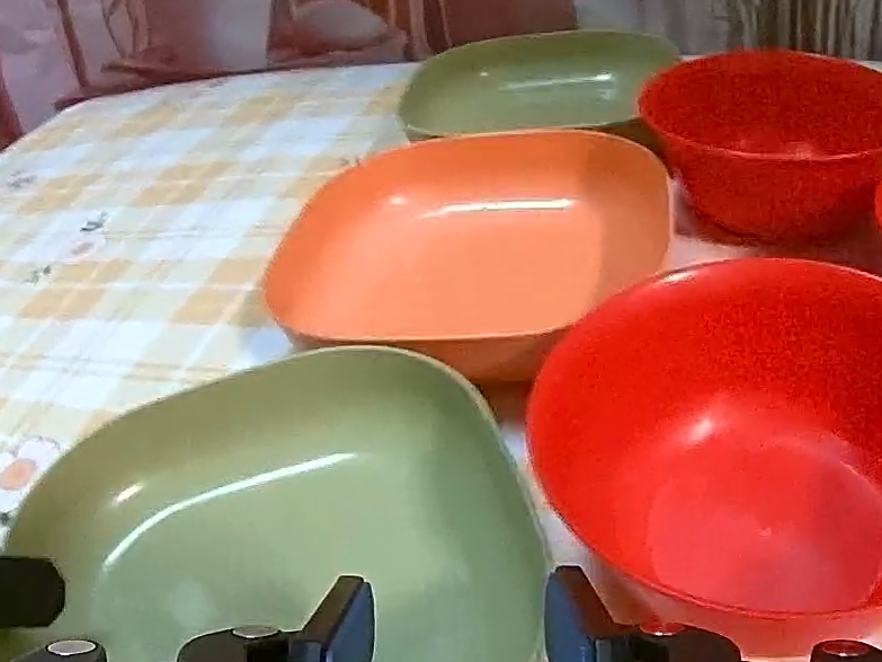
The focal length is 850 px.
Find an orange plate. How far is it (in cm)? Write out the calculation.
Location: (474, 249)
Edges: (264, 276), (671, 245)
Apparent size = sqrt((671 - 264)^2 + (276 - 245)^2) = 408 px
Actual size ≈ 15.3 cm
Distance = focal length * actual size / apparent size = 850 * 15.3 / 408 = 31.9 cm
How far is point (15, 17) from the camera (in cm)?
77.6
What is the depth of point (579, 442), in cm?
20.7
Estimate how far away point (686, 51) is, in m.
0.598
